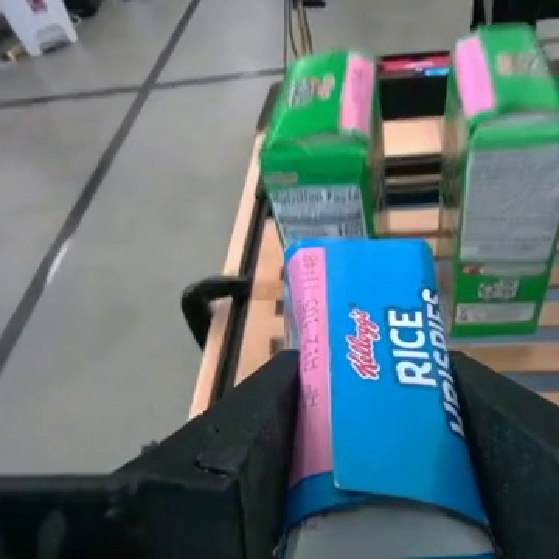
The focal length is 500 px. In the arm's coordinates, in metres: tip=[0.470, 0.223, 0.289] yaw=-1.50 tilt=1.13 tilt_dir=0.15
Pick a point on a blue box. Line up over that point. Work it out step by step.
Blue box: pixel (378, 381)
Spot straight below the gripper: (372, 371)
Gap right in the image ~ 0.002 m
Gap up in the image ~ -0.012 m
Image right, in the arm's axes = (cos(yaw), sin(yaw)) = (cos(-1.50), sin(-1.50)) = (0.071, -0.997)
Image up, in the arm's axes = (-sin(yaw), cos(yaw)) = (0.997, 0.071)
Move = gap right * image right + gap up * image up = 0.002 * (0.071, -0.997) + (-0.012) * (0.997, 0.071) = (-0.012, -0.003) m
Target = tip + move = (0.470, 0.223) + (-0.012, -0.003) = (0.458, 0.220) m
Length of the move = sqrt((-0.012)**2 + (-0.003)**2) = 0.012 m
Lined up before moving (within 0.02 m)? 0.012 < 0.02, so yes
